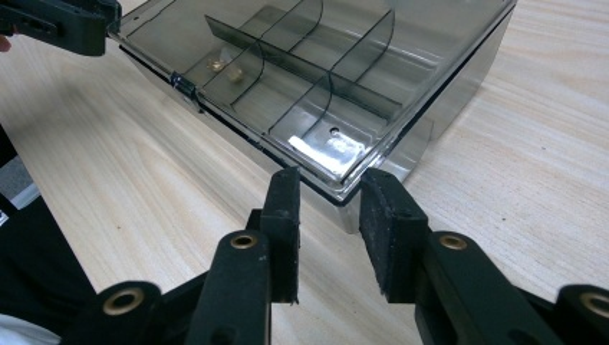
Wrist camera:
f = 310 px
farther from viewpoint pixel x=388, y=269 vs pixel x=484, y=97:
pixel x=484, y=97
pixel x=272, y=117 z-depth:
0.195 metres
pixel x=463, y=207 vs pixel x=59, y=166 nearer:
pixel x=463, y=207
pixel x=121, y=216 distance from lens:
0.185 metres
